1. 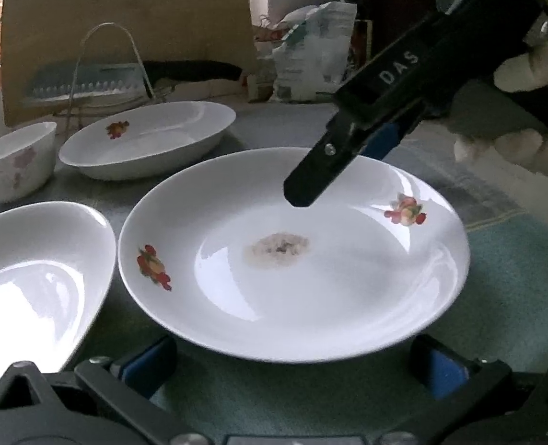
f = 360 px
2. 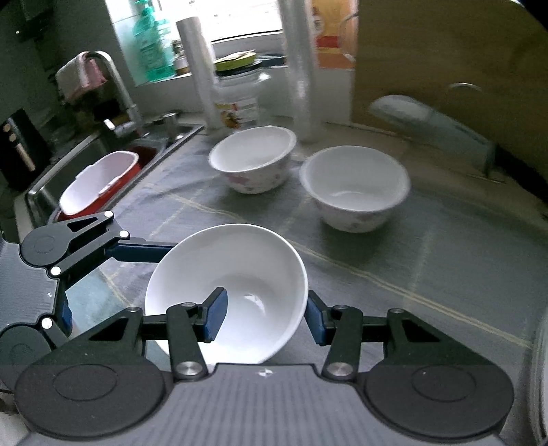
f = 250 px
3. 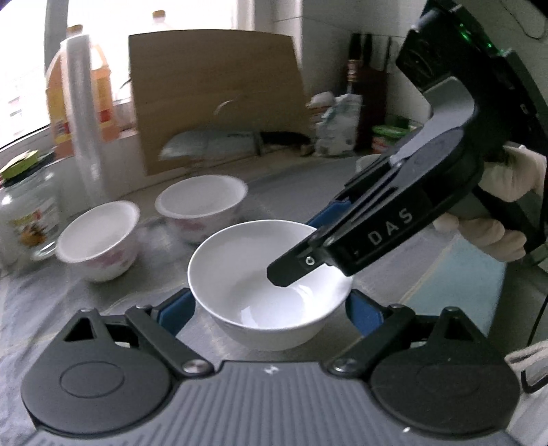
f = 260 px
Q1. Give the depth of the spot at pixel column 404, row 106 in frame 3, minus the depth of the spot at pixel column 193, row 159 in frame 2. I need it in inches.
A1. 6.9 inches.

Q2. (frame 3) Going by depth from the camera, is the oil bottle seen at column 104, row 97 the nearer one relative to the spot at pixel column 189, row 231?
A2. No.

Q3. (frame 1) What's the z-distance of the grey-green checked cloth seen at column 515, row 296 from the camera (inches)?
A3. 6.5 inches.

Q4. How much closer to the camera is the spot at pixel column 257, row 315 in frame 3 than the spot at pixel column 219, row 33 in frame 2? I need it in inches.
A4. 14.2 inches.

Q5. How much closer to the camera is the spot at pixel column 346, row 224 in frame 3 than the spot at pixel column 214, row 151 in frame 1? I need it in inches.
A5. 9.4 inches.

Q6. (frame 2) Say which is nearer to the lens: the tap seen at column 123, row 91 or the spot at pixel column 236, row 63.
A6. The spot at pixel column 236, row 63.

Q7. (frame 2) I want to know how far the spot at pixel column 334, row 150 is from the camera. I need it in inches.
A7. 10.8 inches.

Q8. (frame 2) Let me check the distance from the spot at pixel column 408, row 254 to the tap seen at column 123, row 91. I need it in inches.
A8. 26.8 inches.

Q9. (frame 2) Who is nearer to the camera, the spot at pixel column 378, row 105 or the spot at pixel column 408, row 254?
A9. The spot at pixel column 408, row 254.

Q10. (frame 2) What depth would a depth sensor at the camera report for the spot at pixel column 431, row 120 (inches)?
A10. 9.5 inches.

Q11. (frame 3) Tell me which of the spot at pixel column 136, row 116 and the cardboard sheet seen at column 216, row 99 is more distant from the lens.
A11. The cardboard sheet seen at column 216, row 99.

